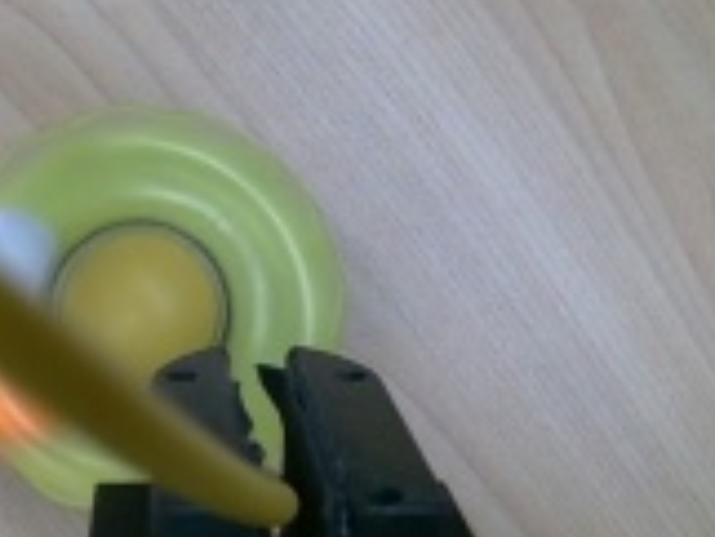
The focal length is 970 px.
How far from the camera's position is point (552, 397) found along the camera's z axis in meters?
0.28

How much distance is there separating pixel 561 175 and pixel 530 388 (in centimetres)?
6.0

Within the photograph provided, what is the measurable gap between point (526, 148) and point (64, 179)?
138 millimetres

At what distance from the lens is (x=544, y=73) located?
0.943 feet

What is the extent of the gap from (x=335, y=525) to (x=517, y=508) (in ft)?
0.68

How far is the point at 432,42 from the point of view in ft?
0.91

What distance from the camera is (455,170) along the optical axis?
0.908 feet

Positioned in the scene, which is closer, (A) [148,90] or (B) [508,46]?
(A) [148,90]

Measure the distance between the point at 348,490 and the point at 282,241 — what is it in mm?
127

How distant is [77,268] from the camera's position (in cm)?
19.2

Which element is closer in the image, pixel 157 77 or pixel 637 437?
pixel 157 77

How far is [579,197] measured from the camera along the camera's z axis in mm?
287

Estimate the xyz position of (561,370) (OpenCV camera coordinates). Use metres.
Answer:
(0.055, 0.029, 0.281)

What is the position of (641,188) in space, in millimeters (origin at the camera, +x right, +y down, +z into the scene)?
(78, -21, 294)

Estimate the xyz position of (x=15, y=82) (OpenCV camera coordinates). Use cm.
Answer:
(-8.8, -4.8, 24.2)

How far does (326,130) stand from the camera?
0.874ft

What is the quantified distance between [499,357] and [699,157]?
0.273 ft

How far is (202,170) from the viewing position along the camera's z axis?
0.655 feet

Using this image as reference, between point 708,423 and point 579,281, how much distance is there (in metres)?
0.06

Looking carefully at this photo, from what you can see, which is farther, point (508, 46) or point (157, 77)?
point (508, 46)

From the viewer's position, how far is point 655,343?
0.29m
